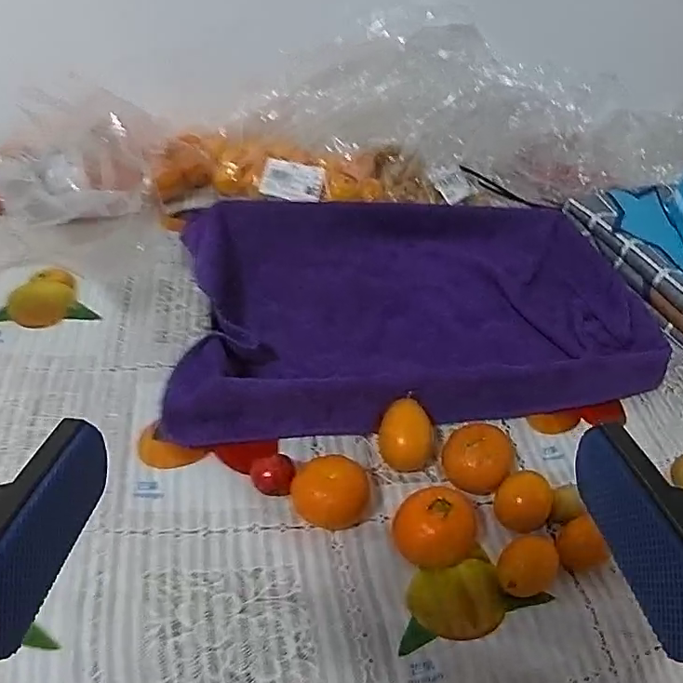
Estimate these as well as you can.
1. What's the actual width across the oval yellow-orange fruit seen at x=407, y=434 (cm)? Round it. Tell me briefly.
My estimate is 3 cm.
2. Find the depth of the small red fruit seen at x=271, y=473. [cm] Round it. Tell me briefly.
Maybe 29 cm.
